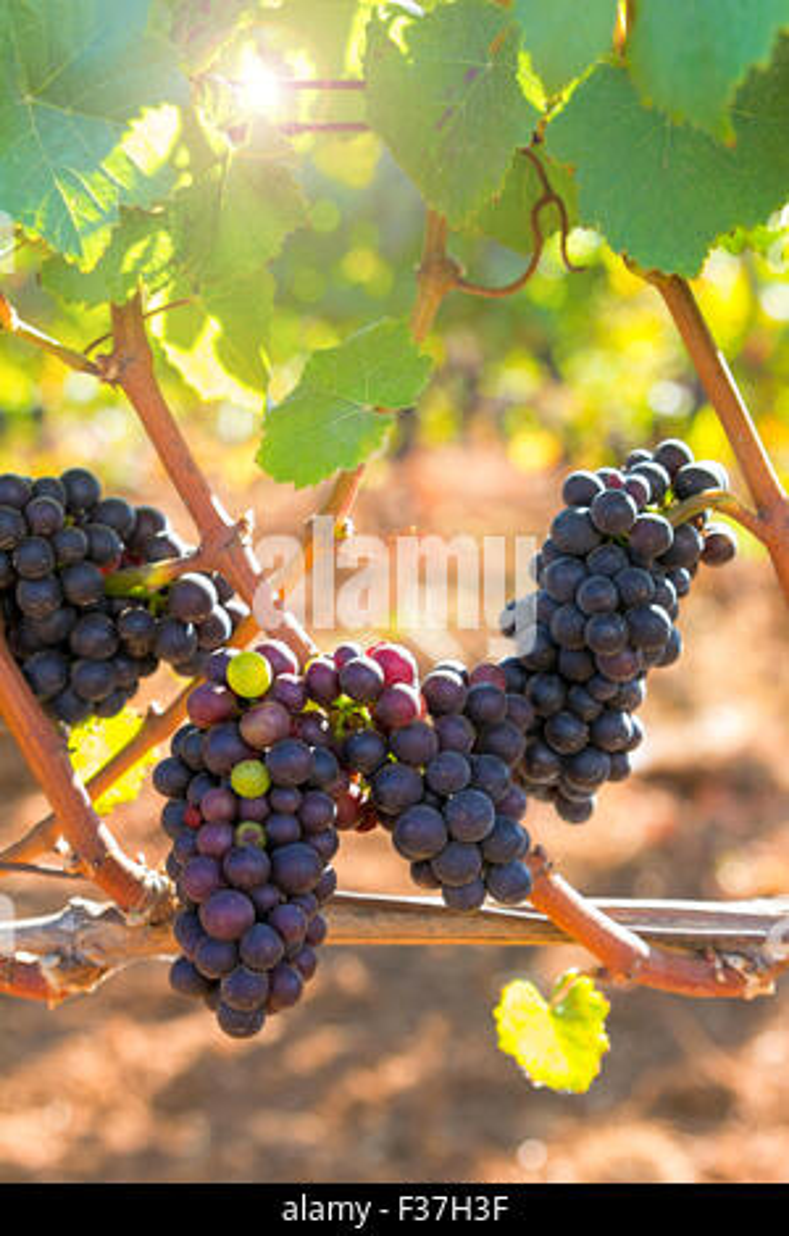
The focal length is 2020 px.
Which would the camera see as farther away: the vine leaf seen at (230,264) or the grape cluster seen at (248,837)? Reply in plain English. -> That would be the vine leaf.
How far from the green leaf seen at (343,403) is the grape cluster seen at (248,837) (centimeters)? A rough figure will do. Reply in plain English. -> Somewhere around 16 centimeters.
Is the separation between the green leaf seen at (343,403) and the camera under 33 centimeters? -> No.
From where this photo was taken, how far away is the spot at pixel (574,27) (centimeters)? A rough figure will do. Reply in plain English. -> Roughly 59 centimeters from the viewpoint.
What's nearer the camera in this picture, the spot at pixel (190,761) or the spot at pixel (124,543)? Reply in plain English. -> Should be the spot at pixel (190,761).
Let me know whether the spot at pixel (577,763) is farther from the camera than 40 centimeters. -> Yes.
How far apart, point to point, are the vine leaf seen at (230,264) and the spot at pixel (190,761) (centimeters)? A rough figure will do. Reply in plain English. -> About 20 centimeters, straight-line.
